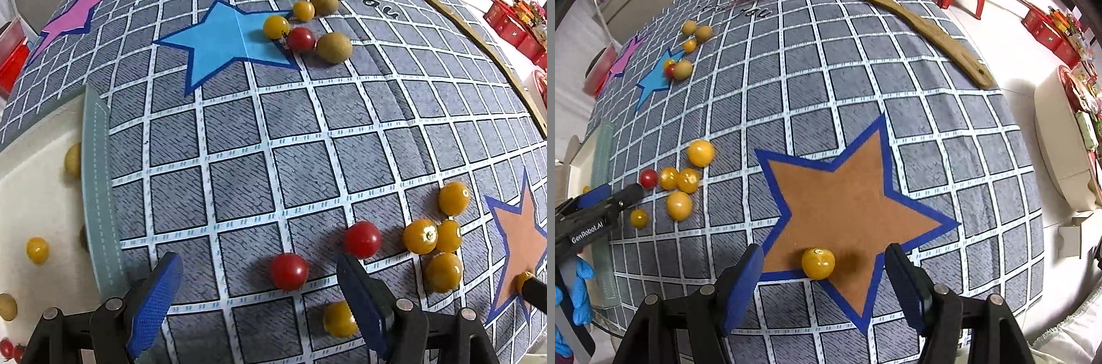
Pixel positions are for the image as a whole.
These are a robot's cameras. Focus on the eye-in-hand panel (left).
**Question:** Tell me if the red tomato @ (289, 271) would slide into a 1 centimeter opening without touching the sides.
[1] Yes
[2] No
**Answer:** 2

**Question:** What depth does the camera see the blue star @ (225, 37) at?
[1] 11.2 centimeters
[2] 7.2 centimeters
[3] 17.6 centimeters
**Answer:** 3

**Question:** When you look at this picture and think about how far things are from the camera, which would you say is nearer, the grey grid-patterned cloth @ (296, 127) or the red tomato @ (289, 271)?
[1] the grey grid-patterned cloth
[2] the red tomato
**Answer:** 2

